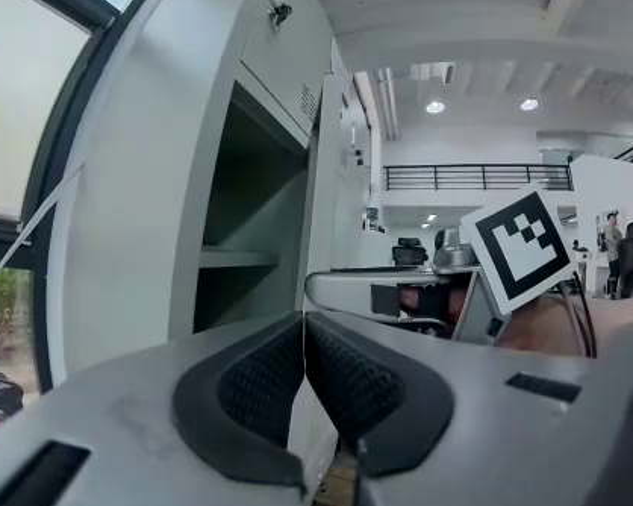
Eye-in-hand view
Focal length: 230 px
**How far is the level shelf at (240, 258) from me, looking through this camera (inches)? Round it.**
13 in

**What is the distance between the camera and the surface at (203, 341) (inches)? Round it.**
3 in

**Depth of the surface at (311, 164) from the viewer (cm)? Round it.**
43 cm

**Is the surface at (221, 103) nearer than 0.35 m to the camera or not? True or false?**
true

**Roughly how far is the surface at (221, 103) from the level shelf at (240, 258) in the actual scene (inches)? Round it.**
9 in

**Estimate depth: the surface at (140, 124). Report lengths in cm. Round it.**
23 cm

